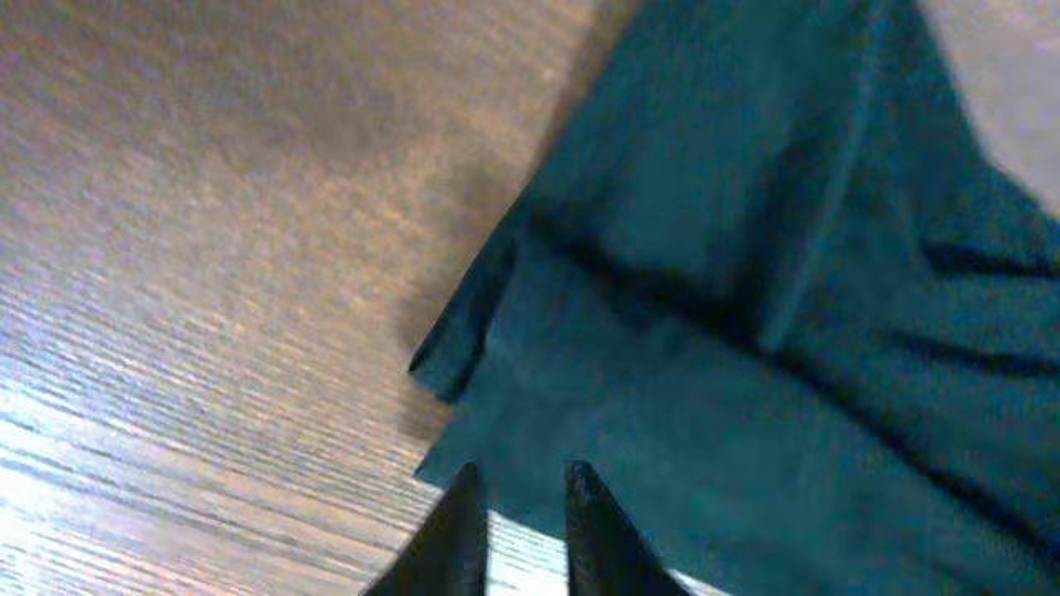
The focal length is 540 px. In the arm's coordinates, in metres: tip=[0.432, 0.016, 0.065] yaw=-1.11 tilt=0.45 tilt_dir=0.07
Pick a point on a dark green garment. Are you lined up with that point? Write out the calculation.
Dark green garment: at (749, 323)
Where the gripper would land: (491, 410)
Offset right in the picture ≈ 0.080 m
Offset up in the picture ≈ 0.023 m
Picture right, in the arm's axes = (cos(yaw), sin(yaw)) = (cos(-1.11), sin(-1.11)) = (0.445, -0.896)
Picture up, in the arm's axes = (-sin(yaw), cos(yaw)) = (0.896, 0.445)
Move = offset right × picture right + offset up × picture up = 0.080 × (0.445, -0.896) + 0.023 × (0.896, 0.445) = (0.056, -0.061) m
Goal = tip + move = (0.432, 0.016) + (0.056, -0.061) = (0.488, -0.045) m
Length of the move = √(0.056² + (-0.061)²) = 0.083 m
Lined up (within 0.02 m)? 0.083 ≥ 0.02, so no
